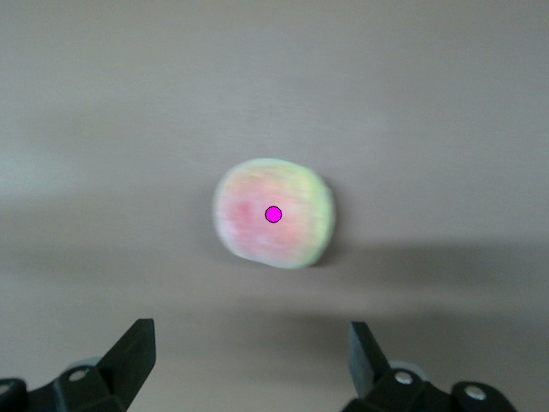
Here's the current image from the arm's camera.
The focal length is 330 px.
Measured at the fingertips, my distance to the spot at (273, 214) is sixty-four millimetres.
